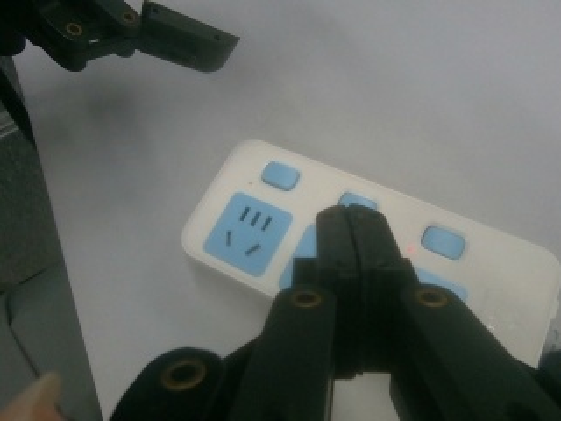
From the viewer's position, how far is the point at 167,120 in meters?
0.258

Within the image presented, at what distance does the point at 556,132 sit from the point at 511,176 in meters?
0.039

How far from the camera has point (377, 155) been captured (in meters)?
0.219

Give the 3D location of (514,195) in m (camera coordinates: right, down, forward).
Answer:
(0.126, -0.008, 0.194)

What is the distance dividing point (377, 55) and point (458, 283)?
0.527 feet

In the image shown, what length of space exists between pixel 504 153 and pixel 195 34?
0.172 metres

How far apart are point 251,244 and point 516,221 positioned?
0.451ft

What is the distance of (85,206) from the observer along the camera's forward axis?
24.5 centimetres

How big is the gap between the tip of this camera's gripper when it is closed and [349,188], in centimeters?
7.5

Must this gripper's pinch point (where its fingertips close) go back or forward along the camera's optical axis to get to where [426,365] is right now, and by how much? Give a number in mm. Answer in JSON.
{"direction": "back", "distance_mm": 55}

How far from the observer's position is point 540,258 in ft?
0.501

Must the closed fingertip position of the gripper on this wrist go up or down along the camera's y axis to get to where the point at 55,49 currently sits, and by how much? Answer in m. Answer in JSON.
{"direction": "up", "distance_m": 0.068}

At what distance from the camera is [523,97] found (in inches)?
8.41

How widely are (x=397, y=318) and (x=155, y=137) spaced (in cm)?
22.0

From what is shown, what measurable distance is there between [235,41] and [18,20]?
83 mm

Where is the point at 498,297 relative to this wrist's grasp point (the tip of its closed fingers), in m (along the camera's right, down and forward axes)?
(0.072, 0.030, 0.040)

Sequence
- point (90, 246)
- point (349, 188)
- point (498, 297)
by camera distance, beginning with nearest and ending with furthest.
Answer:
point (498, 297) → point (349, 188) → point (90, 246)

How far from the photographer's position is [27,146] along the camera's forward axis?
1137 millimetres

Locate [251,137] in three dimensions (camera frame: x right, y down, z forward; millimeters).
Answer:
(-17, -46, 241)

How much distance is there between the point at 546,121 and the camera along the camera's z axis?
0.673 ft

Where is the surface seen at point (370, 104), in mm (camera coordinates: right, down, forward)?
(56, -66, 233)

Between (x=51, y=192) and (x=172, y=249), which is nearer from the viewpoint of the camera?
(x=172, y=249)

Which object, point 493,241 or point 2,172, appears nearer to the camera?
point 493,241

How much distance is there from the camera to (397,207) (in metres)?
0.174

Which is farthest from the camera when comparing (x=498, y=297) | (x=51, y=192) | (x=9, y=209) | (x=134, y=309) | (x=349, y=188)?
(x=9, y=209)

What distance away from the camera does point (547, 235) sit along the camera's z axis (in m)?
0.183
